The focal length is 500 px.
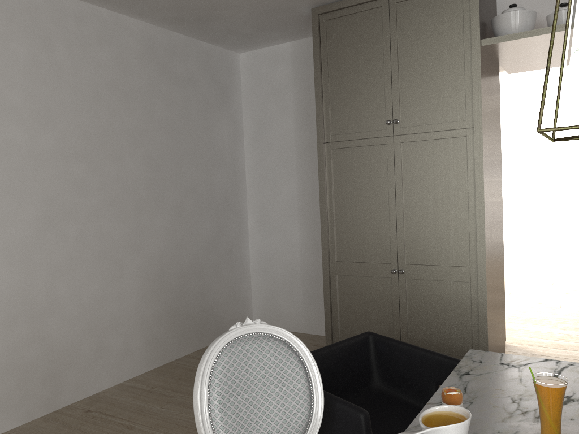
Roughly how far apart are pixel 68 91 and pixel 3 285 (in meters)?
1.15

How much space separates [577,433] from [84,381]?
267cm

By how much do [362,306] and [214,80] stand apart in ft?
6.98

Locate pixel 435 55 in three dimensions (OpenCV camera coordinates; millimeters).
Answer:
(852, -941, 2922)

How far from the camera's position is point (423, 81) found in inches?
117

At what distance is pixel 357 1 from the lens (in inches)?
123

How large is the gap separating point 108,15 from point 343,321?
2.49 m

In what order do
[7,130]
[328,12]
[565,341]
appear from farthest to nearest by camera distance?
1. [565,341]
2. [328,12]
3. [7,130]

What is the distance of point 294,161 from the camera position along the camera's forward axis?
13.4 ft

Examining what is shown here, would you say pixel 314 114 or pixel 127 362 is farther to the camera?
pixel 314 114

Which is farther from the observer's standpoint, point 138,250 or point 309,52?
point 309,52

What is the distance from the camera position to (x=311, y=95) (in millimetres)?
3951

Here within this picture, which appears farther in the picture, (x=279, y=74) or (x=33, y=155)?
(x=279, y=74)

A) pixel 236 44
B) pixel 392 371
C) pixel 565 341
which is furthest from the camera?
pixel 236 44

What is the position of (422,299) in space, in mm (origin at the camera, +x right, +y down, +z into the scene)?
(811, 506, 3065)

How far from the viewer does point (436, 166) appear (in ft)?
9.73

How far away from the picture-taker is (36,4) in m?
2.76

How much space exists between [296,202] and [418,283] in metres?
1.37

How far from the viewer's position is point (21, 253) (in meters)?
2.68

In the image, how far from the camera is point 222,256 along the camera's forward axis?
4.08 m

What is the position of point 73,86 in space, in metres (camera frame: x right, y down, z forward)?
(-1.27, -0.77, 2.95)

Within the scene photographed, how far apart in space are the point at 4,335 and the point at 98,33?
6.06ft

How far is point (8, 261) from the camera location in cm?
262
